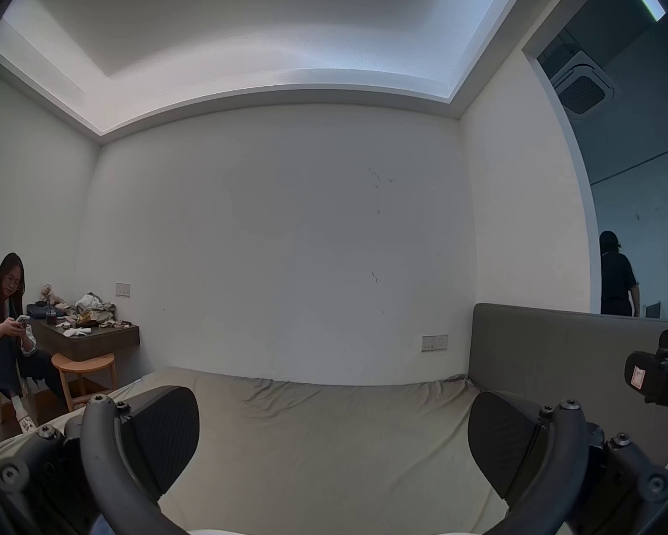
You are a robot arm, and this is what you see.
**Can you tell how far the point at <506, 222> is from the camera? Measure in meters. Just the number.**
1.067

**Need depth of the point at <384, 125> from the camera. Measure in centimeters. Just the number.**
144.6

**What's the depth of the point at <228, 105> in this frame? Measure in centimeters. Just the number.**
139.3

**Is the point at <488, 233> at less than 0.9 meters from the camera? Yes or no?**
No

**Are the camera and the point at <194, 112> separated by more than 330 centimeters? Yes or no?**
No

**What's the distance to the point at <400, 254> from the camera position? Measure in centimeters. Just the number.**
137.0

